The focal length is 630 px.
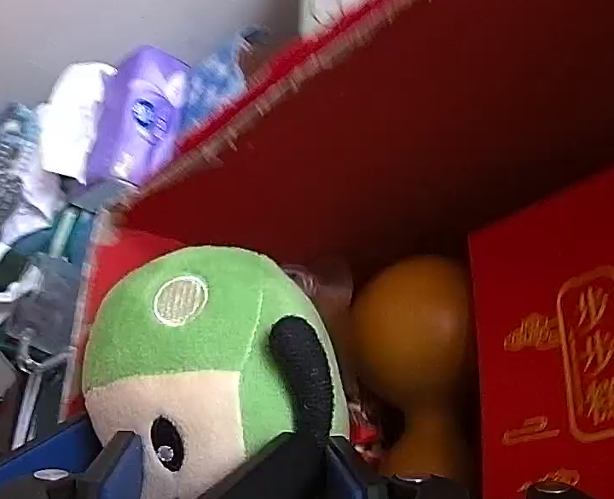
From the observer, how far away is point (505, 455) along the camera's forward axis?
6.56 inches

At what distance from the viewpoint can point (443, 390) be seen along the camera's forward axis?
0.20m

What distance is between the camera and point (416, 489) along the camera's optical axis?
0.313 feet

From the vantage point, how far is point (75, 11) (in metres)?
0.64

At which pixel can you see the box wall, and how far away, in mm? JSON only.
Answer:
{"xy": [535, 60], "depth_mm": 150}

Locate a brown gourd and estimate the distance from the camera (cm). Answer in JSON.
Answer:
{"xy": [415, 334], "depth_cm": 20.3}

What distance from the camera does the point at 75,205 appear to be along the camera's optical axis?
610 mm

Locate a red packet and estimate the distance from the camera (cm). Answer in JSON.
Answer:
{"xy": [603, 334], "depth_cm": 15.8}

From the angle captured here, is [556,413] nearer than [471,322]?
Yes

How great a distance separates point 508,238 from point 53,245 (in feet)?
1.72

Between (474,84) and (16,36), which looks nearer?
(474,84)

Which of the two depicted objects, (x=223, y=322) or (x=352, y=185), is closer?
(x=223, y=322)

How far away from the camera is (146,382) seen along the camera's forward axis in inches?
5.31

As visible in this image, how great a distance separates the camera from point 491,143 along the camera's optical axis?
0.590 ft

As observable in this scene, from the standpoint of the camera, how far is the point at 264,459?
128mm

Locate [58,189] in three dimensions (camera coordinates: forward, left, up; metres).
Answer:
(0.608, 0.250, 0.063)

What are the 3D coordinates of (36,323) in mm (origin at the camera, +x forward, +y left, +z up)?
(538, 245, -66)

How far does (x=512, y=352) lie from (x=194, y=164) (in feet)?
0.39

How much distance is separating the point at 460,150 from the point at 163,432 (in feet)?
0.38

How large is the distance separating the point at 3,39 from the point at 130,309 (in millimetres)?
661
